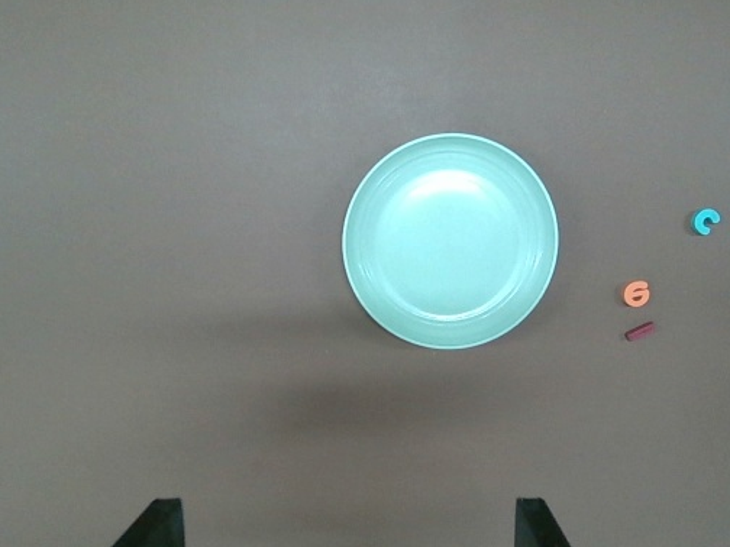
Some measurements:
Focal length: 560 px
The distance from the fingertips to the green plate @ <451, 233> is 0.394 m.
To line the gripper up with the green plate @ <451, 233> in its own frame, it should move 0.070 m to the right and 0.091 m up.
